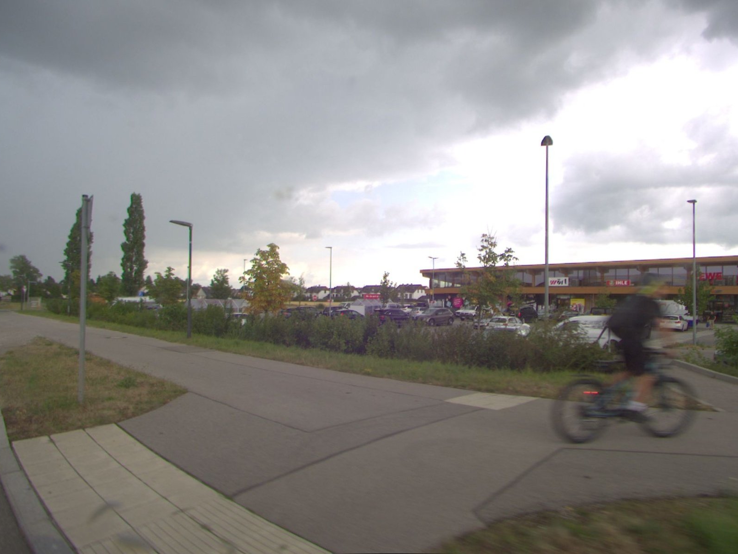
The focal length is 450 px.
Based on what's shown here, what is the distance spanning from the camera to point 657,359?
13.9 ft

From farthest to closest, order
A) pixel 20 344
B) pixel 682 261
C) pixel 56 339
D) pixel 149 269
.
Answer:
pixel 149 269
pixel 682 261
pixel 56 339
pixel 20 344

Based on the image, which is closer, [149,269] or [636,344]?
[636,344]

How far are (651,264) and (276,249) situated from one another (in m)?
58.2

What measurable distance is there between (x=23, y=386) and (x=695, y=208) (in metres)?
31.5

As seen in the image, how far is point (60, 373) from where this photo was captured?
8.30 m

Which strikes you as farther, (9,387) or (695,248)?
(695,248)

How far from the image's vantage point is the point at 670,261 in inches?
2355

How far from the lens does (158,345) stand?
14614 mm

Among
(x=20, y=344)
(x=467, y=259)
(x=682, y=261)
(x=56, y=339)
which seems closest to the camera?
(x=467, y=259)

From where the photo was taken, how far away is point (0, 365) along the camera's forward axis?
8.90m

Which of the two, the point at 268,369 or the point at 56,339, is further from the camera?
the point at 56,339

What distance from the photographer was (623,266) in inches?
2600

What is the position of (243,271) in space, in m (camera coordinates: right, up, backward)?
(-6.40, 0.25, -23.64)

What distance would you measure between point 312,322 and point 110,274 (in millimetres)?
36293

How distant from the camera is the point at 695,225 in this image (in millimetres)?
25927

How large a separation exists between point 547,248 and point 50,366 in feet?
48.6

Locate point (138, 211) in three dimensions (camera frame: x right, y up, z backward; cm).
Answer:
(-3561, 969, -7238)

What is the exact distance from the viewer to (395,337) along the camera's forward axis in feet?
50.2

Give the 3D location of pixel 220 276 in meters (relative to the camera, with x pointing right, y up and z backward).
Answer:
(-26.13, 0.00, -81.36)

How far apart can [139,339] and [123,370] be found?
29.8 ft

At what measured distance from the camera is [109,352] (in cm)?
1185

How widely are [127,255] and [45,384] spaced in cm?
7178
